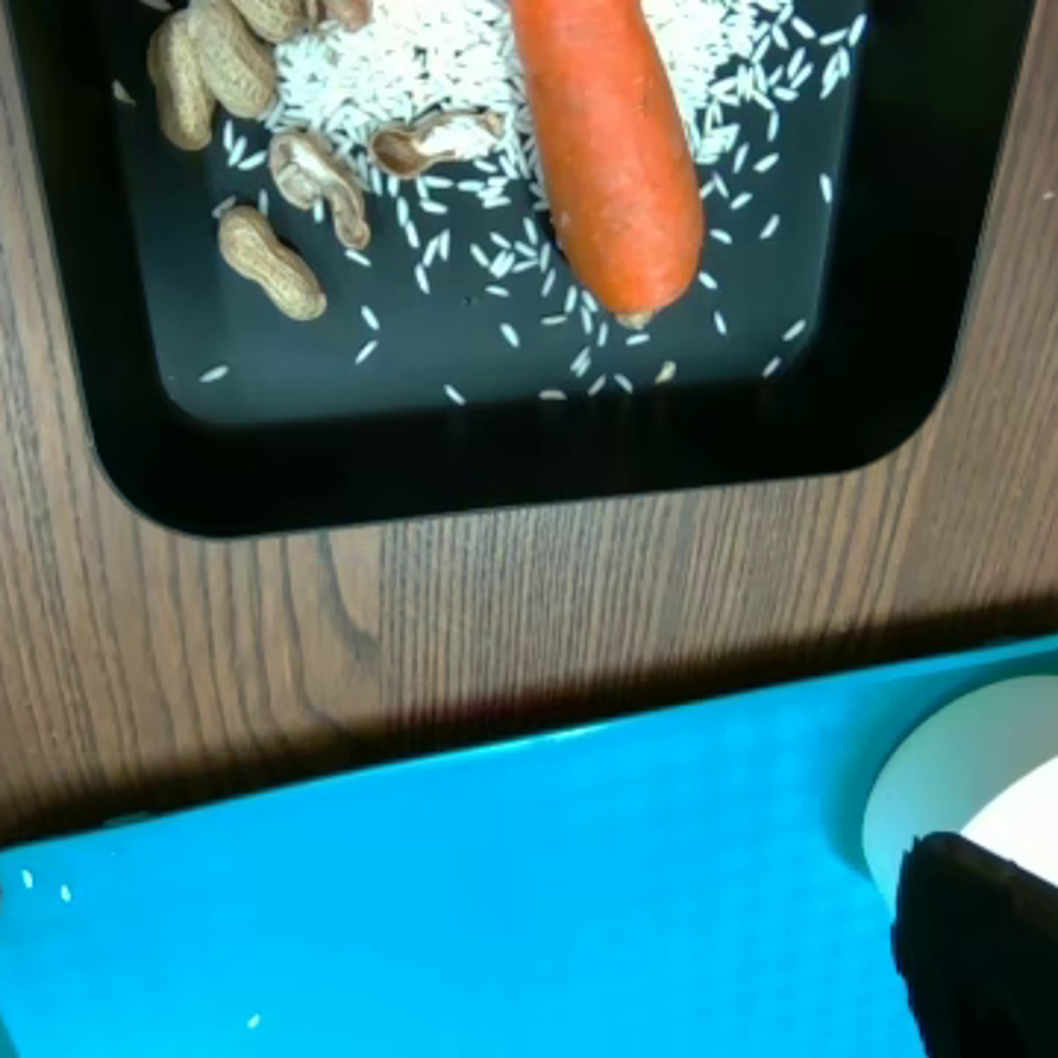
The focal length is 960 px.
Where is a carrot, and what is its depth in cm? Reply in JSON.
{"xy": [609, 130], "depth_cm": 18.7}
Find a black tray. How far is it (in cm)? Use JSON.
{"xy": [315, 442], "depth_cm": 22.9}
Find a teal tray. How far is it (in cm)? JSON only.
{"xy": [583, 891], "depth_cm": 32.3}
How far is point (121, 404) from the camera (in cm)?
19.9
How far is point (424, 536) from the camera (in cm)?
25.4
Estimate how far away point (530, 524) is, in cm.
25.8
